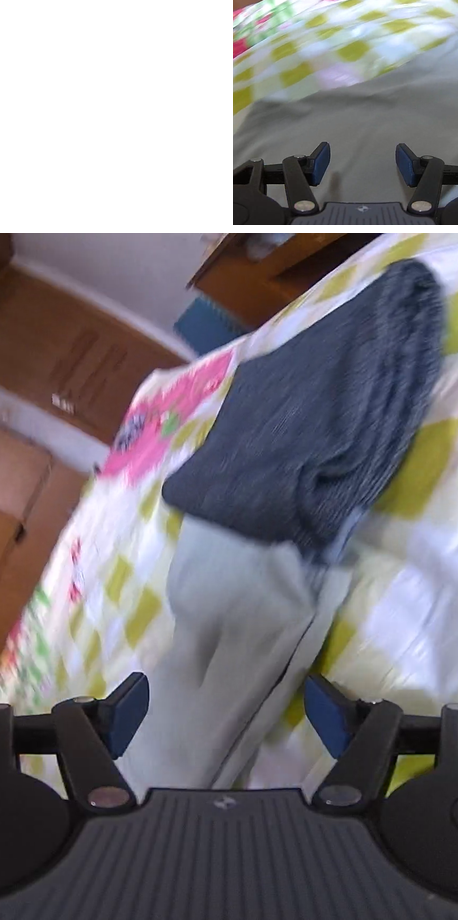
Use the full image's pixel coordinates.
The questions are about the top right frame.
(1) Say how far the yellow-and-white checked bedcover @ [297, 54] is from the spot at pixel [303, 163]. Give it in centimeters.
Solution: 31.0
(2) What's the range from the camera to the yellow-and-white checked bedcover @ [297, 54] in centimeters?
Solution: 37.0
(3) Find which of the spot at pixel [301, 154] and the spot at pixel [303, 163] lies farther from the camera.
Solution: spot at pixel [301, 154]
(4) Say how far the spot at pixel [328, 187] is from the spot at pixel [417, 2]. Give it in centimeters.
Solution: 45.3
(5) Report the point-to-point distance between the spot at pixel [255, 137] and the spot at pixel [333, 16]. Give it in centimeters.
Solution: 36.8
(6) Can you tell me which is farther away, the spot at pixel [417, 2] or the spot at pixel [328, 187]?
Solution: spot at pixel [417, 2]
